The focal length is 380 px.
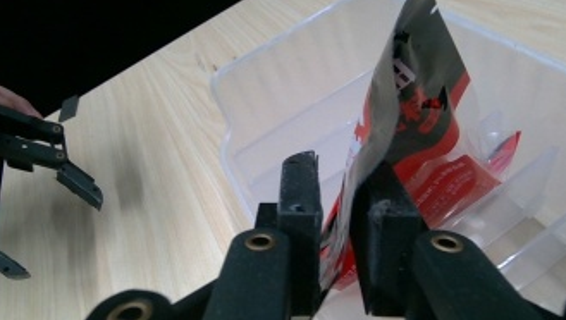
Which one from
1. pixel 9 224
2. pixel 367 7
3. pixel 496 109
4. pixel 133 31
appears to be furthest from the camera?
pixel 133 31

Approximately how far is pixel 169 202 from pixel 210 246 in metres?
0.066

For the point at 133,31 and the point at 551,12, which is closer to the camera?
the point at 551,12

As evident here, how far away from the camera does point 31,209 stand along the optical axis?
0.368 m

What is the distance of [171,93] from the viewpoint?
0.414 m

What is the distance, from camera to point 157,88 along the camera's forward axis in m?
0.431

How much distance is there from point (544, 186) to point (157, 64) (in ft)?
1.403

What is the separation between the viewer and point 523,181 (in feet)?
0.549

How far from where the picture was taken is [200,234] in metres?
0.275

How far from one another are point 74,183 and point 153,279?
9.1 cm

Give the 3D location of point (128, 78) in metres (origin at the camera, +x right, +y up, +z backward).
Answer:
(-0.194, 0.103, -0.473)

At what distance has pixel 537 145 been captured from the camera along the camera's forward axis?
0.573 feet

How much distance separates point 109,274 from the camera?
0.282m

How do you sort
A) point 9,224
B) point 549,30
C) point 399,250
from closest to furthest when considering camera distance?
point 399,250 < point 549,30 < point 9,224

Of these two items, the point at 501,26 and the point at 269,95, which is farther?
the point at 501,26

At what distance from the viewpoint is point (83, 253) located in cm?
30.5

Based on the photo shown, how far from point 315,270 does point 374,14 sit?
0.669ft

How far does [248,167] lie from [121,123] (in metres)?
0.242

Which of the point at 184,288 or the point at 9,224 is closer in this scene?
the point at 184,288

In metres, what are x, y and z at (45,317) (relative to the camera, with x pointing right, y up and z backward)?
(-0.172, -0.114, -0.277)

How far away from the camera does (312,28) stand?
237mm

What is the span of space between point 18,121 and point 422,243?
30.3 cm

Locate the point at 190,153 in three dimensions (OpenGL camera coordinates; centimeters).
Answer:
(-8.3, 0.6, -33.7)
